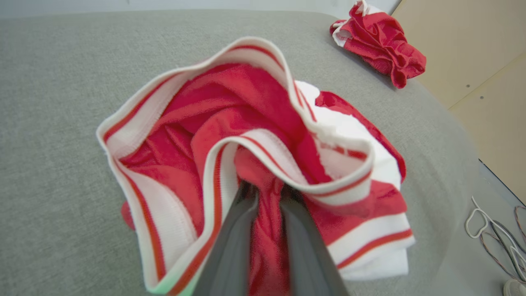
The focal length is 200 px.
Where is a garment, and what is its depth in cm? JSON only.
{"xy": [367, 34], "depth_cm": 32.3}
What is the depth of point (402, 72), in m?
0.323
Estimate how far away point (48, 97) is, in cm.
15.5
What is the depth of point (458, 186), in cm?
25.9
